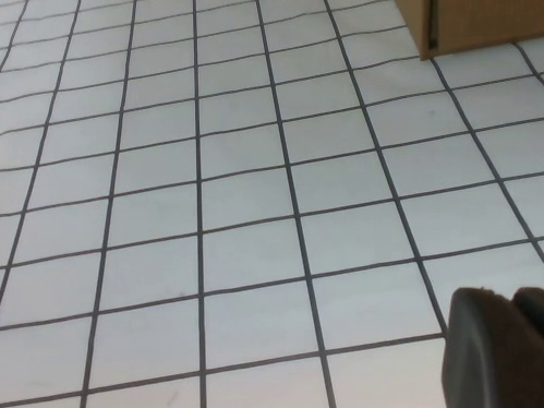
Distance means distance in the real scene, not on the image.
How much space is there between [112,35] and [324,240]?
8.40 inches

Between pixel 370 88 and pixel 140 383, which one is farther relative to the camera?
pixel 370 88

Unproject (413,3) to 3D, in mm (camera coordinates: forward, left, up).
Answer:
(320, -68, 96)

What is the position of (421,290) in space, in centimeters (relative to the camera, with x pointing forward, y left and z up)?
(22.4, -5.0, -2.9)

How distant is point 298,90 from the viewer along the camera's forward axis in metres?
0.318

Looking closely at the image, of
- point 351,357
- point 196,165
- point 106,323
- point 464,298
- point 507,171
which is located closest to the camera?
point 464,298

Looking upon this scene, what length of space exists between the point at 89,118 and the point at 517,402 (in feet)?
0.925

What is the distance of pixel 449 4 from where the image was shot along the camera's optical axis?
302 millimetres

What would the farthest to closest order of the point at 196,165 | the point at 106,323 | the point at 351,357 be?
the point at 196,165 > the point at 106,323 > the point at 351,357

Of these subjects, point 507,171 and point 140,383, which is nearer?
point 140,383

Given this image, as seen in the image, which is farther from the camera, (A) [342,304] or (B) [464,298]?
(A) [342,304]

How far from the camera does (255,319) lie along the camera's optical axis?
0.734 feet

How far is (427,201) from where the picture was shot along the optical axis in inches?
9.96

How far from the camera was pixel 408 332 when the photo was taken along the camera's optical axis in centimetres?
21.3

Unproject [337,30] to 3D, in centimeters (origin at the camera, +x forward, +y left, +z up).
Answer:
(35.3, -3.5, 9.3)

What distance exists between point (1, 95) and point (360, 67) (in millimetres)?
193

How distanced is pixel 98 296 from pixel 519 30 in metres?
0.225

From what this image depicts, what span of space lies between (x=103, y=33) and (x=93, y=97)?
0.069 meters

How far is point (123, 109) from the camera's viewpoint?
0.328 m

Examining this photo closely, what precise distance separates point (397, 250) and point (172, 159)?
11.1cm

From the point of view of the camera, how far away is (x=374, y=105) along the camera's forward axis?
301 millimetres

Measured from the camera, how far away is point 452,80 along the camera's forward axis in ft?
1.004

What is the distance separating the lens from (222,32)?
370 millimetres
